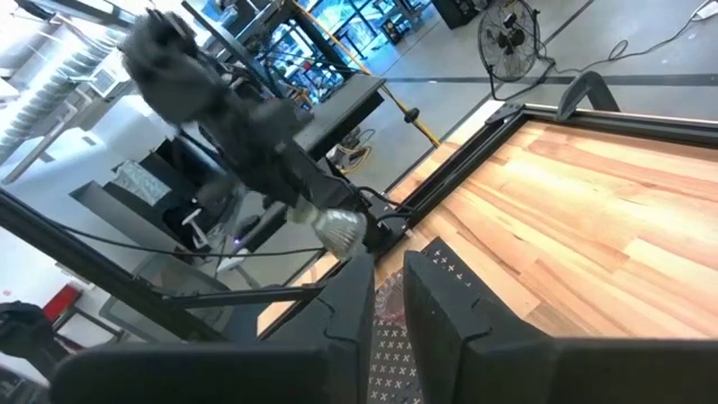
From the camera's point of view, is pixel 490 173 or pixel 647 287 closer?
pixel 647 287

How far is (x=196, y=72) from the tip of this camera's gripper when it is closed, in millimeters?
316

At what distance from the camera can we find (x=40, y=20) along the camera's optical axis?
341.3cm

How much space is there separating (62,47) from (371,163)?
3343mm

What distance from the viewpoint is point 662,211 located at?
1.280 feet

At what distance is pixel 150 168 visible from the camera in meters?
4.55

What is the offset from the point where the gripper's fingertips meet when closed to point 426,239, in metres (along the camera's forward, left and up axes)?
(0.535, -0.114, -0.043)

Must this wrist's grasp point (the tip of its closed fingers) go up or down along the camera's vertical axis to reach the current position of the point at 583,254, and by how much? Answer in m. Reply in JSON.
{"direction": "down", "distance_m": 0.039}

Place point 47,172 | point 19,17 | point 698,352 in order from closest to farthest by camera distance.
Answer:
point 698,352, point 19,17, point 47,172

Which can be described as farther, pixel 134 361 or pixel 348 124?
pixel 348 124

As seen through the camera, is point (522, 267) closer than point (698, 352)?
No

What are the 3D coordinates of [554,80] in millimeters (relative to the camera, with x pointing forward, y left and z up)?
(2373, -1302, 815)

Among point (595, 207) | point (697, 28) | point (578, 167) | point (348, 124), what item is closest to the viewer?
point (595, 207)

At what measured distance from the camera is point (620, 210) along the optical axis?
425 mm

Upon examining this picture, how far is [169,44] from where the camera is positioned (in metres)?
0.39

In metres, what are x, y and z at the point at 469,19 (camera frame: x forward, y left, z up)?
(4.620, -1.445, 2.357)

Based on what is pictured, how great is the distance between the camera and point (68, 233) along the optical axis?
577 millimetres

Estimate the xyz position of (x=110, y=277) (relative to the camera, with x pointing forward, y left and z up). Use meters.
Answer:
(0.601, 0.409, -0.122)

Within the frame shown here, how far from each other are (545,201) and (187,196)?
179.24 inches

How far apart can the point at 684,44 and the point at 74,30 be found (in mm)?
4871

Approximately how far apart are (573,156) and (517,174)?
86 mm

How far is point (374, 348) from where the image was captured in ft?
1.13

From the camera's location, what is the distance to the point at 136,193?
4448 millimetres

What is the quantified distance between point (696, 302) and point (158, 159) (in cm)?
517.0

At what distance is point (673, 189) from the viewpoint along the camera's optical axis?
0.40 meters

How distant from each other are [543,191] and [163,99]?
0.50 m

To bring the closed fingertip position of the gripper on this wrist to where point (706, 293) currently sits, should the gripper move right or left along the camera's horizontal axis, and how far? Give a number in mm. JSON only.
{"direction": "right", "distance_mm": 293}
